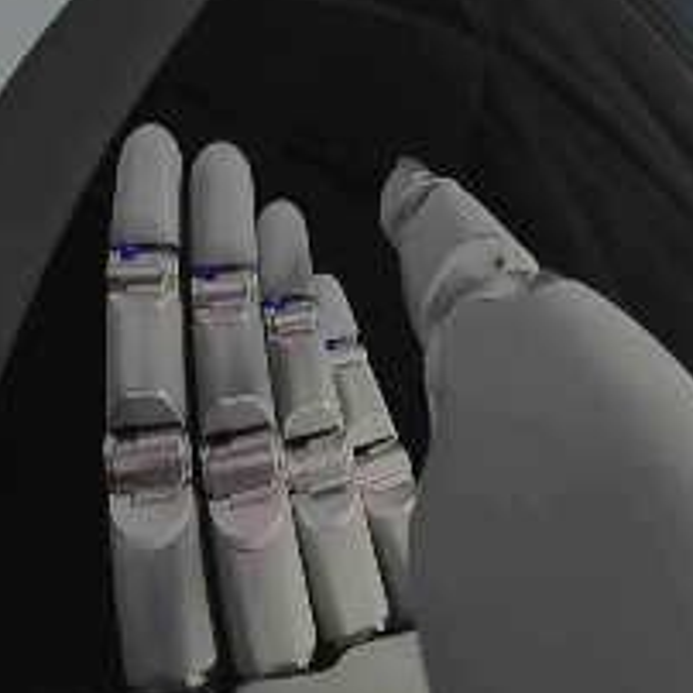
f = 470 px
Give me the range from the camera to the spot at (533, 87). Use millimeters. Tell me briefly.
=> Approximately 777 millimetres.
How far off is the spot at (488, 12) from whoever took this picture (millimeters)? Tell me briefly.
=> The depth is 799 millimetres.
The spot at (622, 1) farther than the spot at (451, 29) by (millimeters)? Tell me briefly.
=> The gap is 315 millimetres.
